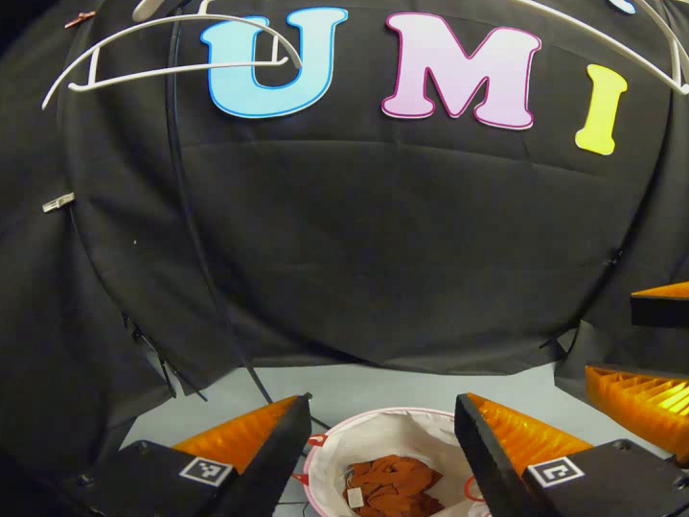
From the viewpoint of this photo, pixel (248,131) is 50.8 centimetres away.
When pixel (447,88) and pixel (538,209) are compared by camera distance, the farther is pixel (538,209).
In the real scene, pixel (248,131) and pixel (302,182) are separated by 15.5 centimetres, point to point.
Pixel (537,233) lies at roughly 56.4 centimetres from the camera.
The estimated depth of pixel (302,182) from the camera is 56.0 centimetres.
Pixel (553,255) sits 58.4 centimetres from the camera.
